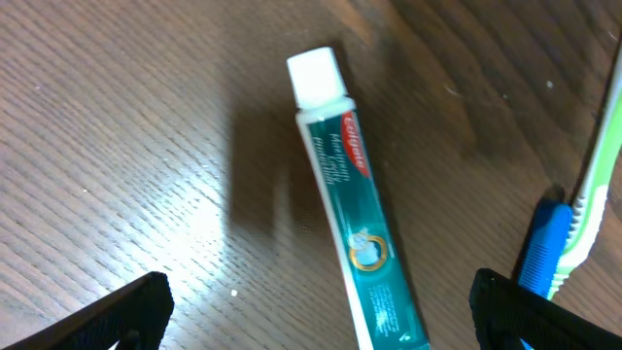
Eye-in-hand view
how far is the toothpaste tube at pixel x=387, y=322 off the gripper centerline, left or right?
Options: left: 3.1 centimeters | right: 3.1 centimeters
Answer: right: 3.1 centimeters
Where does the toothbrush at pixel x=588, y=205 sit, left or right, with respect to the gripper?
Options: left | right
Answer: right
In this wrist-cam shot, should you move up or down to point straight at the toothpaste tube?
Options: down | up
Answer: down
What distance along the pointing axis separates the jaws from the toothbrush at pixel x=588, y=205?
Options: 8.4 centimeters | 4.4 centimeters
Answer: 4.4 centimeters
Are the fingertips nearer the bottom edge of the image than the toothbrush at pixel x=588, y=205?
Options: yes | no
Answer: yes
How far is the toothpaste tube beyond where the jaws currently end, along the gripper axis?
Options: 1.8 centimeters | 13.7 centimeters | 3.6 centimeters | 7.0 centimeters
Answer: 1.8 centimeters
